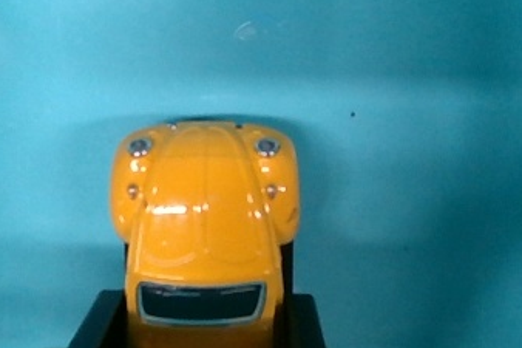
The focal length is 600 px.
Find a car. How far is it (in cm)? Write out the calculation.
Pixel: (199, 217)
Edges: (125, 303), (288, 303)
Size in the image = 288 − 125 = 163 px
Physical size ≈ 3.8 cm
Depth = focal length × physical size / size in the image = 600 × 3.8 / 163 = 14.0 cm
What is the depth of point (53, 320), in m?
0.196
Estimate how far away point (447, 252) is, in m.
0.187
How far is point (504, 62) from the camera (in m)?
0.173
